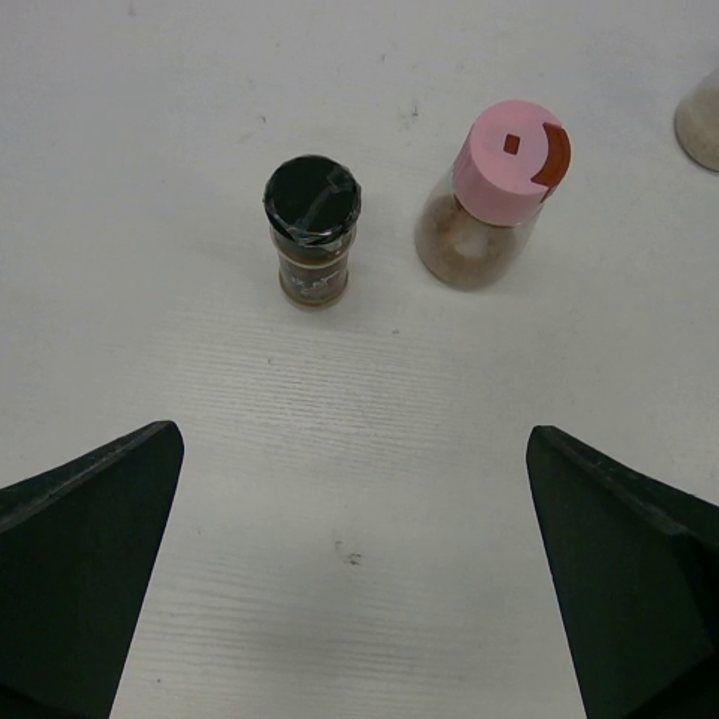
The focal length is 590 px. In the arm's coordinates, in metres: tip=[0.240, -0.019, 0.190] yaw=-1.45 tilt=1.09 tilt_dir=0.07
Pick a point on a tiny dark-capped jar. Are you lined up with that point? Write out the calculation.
Tiny dark-capped jar: at (313, 195)
Where the gripper would land if it went straight down: (333, 466)
Offset right in the picture ≈ -0.013 m
Offset up in the picture ≈ 0.105 m
Picture right, in the arm's axes = (cos(yaw), sin(yaw)) = (cos(-1.45), sin(-1.45)) = (0.121, -0.993)
Picture up, in the arm's axes = (-sin(yaw), cos(yaw)) = (0.993, 0.121)
Move = offset right × picture right + offset up × picture up = -0.013 × (0.121, -0.993) + 0.105 × (0.993, 0.121) = (0.103, 0.026) m
Target = tip + move = (0.240, -0.019) + (0.103, 0.026) = (0.343, 0.007) m
Distance to move = √(0.103² + 0.026²) = 0.106 m
Lined up (within 0.02 m)? 0.106 ≥ 0.02, so no
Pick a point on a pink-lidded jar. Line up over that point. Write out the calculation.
Pink-lidded jar: at (477, 223)
Where the gripper would land if it went straight down: (333, 466)
Offset right in the picture ≈ 0.065 m
Offset up in the picture ≈ 0.113 m
Picture right, in the arm's axes = (cos(yaw), sin(yaw)) = (cos(-1.45), sin(-1.45)) = (0.121, -0.993)
Picture up, in the arm's axes = (-sin(yaw), cos(yaw)) = (0.993, 0.121)
Move = offset right × picture right + offset up × picture up = 0.065 × (0.121, -0.993) + 0.113 × (0.993, 0.121) = (0.120, -0.051) m
Target = tip + move = (0.240, -0.019) + (0.120, -0.051) = (0.360, -0.070) m
Distance to move = √(0.120² + (-0.051)²) = 0.130 m
Lined up to begin with (within 0.02 m)? 0.130 ≥ 0.02, so no
